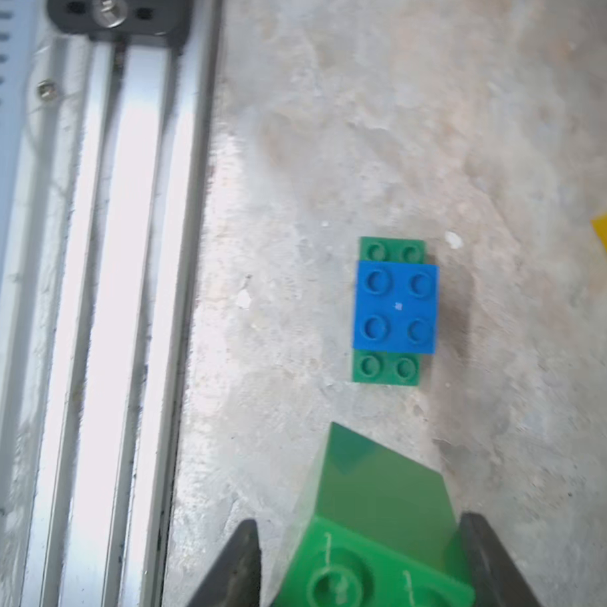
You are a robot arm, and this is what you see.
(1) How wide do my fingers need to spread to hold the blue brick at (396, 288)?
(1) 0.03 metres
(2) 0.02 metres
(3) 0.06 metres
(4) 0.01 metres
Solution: 1
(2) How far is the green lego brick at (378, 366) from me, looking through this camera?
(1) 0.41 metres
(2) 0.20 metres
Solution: 2
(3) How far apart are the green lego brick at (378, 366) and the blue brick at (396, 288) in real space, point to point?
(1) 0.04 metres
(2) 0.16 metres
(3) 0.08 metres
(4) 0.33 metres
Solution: 1
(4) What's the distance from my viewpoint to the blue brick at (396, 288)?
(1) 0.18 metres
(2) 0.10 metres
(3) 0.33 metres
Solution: 1
